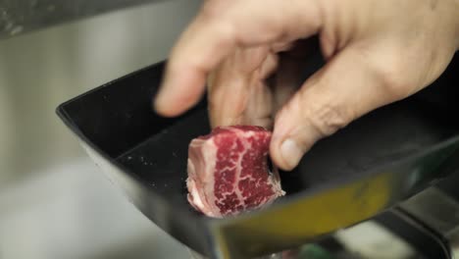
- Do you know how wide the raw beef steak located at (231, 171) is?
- 40 millimeters
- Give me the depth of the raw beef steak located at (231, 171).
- 363 millimeters
